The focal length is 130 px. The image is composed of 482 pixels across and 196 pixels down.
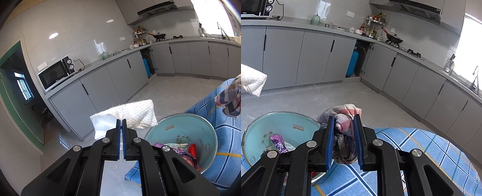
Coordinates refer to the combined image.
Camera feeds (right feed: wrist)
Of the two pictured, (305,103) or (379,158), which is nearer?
(379,158)

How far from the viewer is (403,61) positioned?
1753mm

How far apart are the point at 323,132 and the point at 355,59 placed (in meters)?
2.016

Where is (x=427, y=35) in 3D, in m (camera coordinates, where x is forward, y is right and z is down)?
(1.890, 1.208, -1.059)

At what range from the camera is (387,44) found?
185.7 centimetres

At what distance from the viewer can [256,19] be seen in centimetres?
63.2

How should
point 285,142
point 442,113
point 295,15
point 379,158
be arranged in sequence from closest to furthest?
1. point 379,158
2. point 285,142
3. point 295,15
4. point 442,113

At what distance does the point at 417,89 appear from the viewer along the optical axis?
1.706 meters

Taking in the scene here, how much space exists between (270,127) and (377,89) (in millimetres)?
1900

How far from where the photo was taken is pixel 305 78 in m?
1.383

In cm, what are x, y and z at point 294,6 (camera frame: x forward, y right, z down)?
(119.4, -82.5, -117.5)

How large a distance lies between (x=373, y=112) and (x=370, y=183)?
140.0cm

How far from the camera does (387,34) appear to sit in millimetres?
1914

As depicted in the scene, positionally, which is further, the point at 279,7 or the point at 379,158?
the point at 279,7

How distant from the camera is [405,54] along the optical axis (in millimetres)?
1708

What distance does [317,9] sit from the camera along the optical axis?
4.789 feet

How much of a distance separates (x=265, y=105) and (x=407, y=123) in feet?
5.505

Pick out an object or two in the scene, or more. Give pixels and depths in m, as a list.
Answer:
- plaid rag (345,134): 0.115 m
- blue checked tablecloth (431,148): 0.379 m
